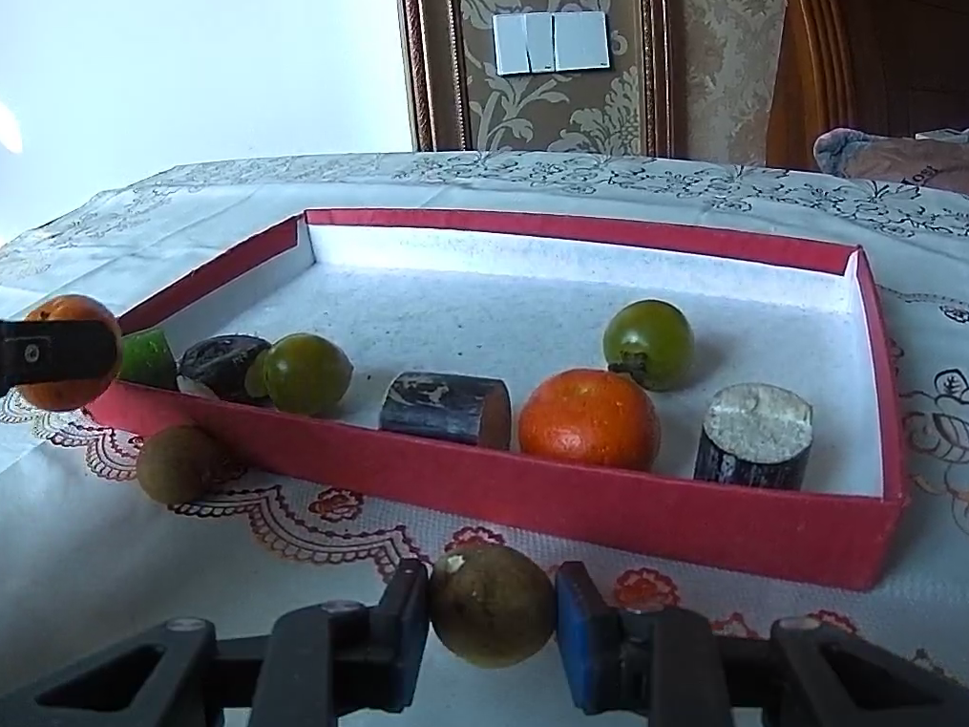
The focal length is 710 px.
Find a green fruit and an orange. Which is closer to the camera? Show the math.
Green fruit: pixel (645, 343), depth ~ 25.4 cm
Orange: pixel (587, 416), depth ~ 20.8 cm
Comparison: 20.8 < 25.4
Closer to the camera: orange
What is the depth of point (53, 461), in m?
0.264
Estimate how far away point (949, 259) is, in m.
0.380
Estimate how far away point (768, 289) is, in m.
0.322
